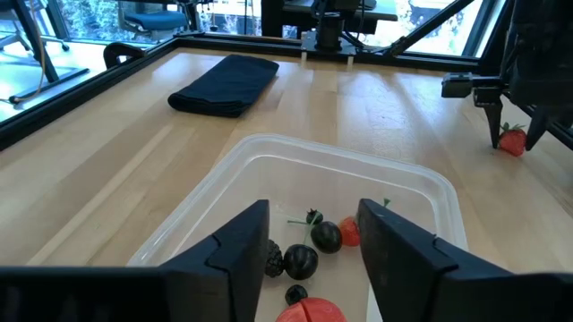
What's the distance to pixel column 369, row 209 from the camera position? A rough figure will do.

93 millimetres

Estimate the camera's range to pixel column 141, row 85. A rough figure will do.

495 millimetres

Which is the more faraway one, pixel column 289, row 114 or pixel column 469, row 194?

Pixel column 289, row 114

